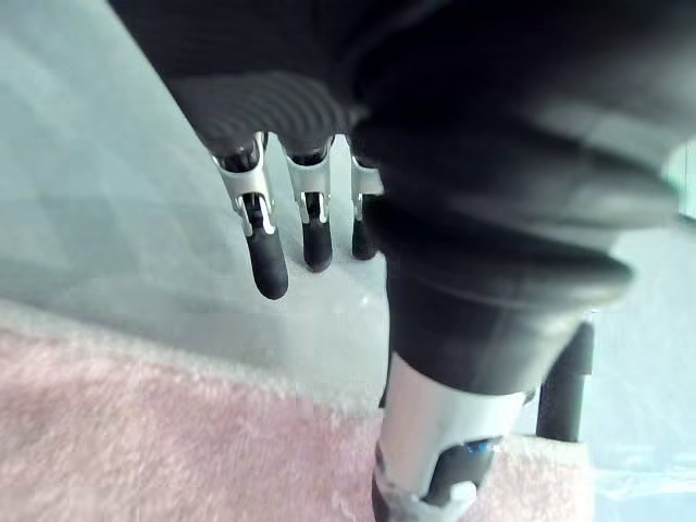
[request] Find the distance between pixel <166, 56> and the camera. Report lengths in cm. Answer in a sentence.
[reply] In camera coordinates, pixel <166, 56> has a depth of 6.1 cm.
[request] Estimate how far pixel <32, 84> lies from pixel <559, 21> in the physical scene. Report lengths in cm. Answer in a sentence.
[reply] The segment joining pixel <559, 21> and pixel <32, 84> has a length of 18.5 cm.
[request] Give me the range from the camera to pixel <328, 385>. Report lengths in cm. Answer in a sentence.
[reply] The range from the camera to pixel <328, 385> is 14.2 cm.
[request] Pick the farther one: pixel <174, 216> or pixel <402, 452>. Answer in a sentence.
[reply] Of pixel <174, 216> and pixel <402, 452>, the more distant from the viewpoint is pixel <174, 216>.
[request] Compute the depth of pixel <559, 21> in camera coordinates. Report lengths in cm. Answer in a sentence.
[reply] Along the camera's viewing axis, pixel <559, 21> is 3.6 cm out.
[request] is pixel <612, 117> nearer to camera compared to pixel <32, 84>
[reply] Yes.
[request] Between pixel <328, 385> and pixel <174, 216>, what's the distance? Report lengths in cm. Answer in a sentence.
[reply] Between pixel <328, 385> and pixel <174, 216>, the distance is 9.7 cm.
